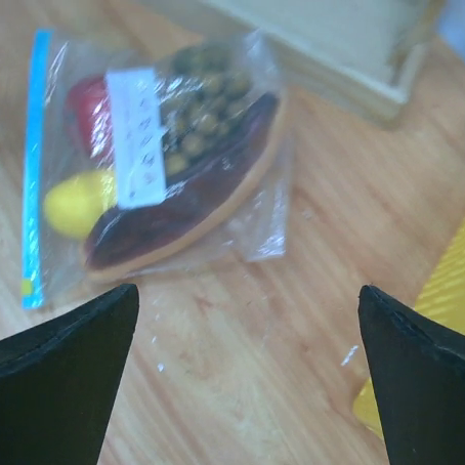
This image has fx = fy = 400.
Along the line the hand is pointing, how far ahead of the fingertips does the yellow fruit at (79,200) lie? Roughly is fine. Answer: 0.16m
Looking down from my wrist, is the yellow fruit at (79,200) off to my left? Return a boolean. Answer: True
